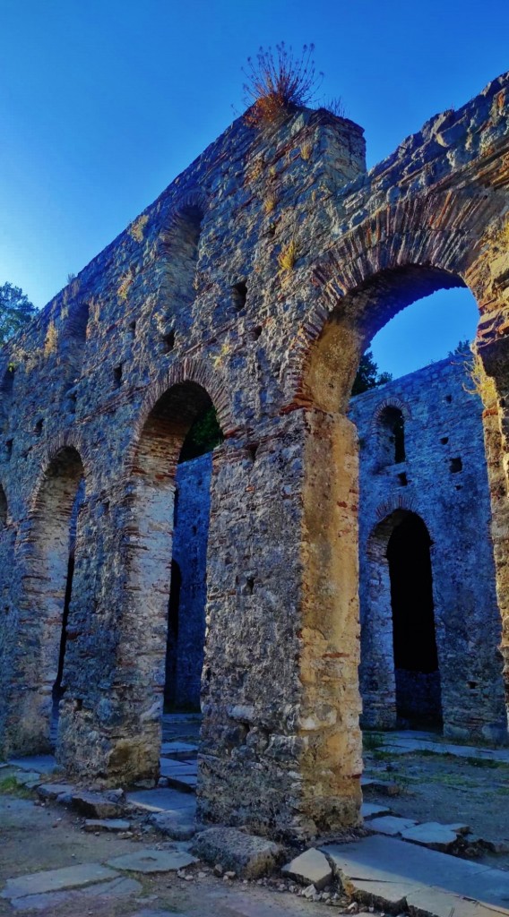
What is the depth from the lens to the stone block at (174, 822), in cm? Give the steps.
Edges: (151, 823), (197, 823)
True span across the line of sight ~ 37.0 cm
Span in pixels = 197 - 151 = 46 px
Focal length ~ 630 px
Distance = focal length * true span / span in pixels = 630 * 37.0 / 46 = 506.7 cm
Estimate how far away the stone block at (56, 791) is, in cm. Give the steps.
Edges: (36, 789), (74, 791)
True span across the line of sight ~ 37.7 cm
Span in pixels = sqrt((74 - 36)**2 + (791 - 789)**2) = 38 px
Distance = focal length * true span / span in pixels = 630 * 37.7 / 38 = 625.0 cm
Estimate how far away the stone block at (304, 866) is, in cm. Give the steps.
Edges: (284, 876), (320, 851)
True span across the line of sight ~ 26.7 cm
Span in pixels = sqrt((320 - 284)**2 + (876 - 851)**2) = 44 px
Distance = focal length * true span / span in pixels = 630 * 26.7 / 44 = 382.3 cm
